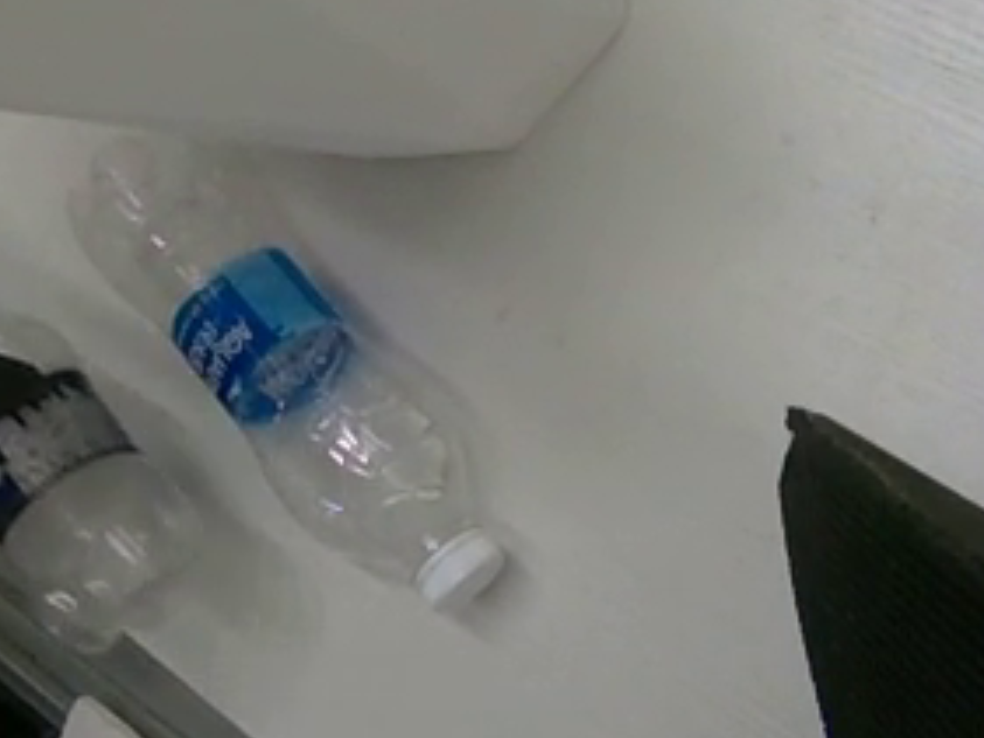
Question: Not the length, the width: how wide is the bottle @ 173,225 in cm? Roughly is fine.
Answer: ~5 cm.

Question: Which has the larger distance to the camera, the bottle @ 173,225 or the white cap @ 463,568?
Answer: The bottle.

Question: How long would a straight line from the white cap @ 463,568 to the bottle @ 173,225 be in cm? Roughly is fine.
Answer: ~19 cm.

